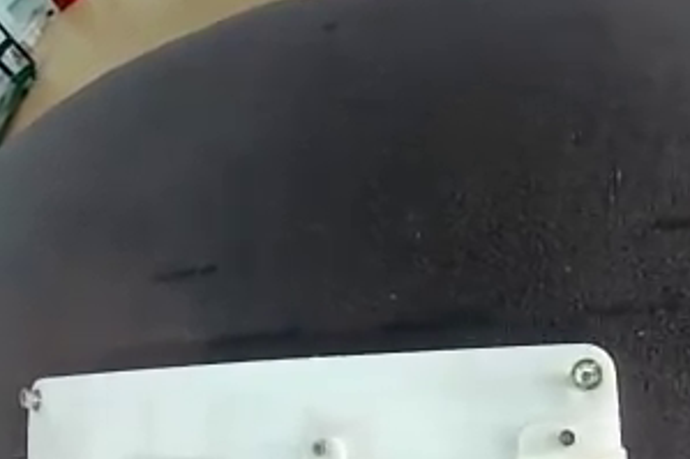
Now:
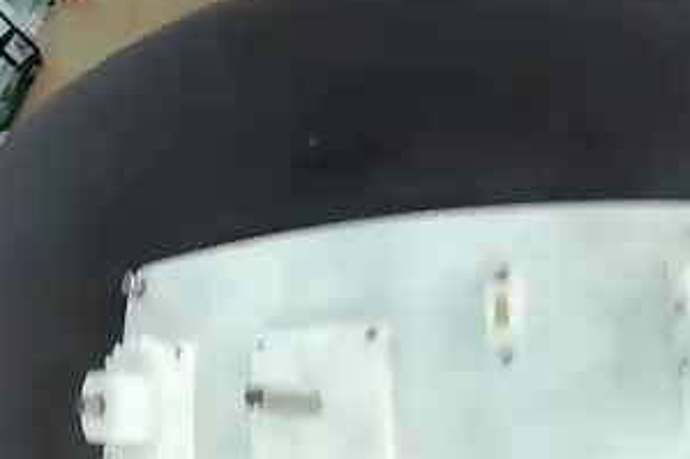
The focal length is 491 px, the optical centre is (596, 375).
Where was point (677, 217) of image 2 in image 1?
[539, 369]
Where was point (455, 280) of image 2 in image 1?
[280, 445]
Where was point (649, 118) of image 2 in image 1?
[526, 217]
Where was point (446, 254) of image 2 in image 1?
[272, 413]
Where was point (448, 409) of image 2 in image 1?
out of view
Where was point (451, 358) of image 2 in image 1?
out of view
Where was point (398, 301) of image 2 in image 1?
out of view
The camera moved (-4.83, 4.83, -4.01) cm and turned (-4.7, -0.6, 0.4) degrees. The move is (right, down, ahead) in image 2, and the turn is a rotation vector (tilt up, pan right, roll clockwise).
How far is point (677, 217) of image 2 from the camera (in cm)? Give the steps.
In image 1: (539, 369)
Lens distortion: too large to triangulate
Estimated depth ≈ 18.8 cm
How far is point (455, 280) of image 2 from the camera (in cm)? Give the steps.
In image 1: (280, 445)
Lens distortion: too large to triangulate
Estimated depth ≈ 17.7 cm
